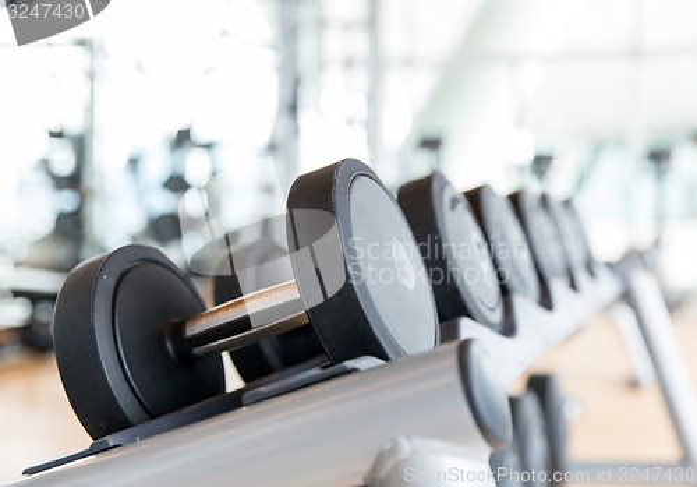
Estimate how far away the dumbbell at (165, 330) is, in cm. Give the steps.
Endpoints: (53, 347), (419, 248)
True span ≈ 32.7 cm
Apparent span = √((419 - 53)² + (347 - 248)²) = 379 px
Focal length ≈ 690 px
Distance = focal length · true span / apparent span = 690 · 32.7 / 379 = 59.5 cm
